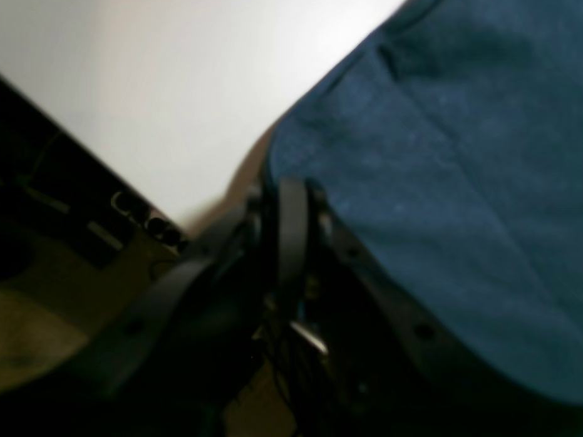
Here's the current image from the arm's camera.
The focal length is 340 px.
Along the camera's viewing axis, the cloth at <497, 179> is 14.7 cm out.
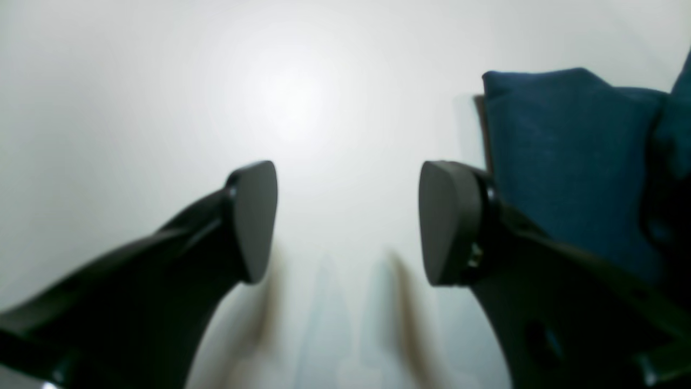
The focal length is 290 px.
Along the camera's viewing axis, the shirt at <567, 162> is 15.8 cm out.
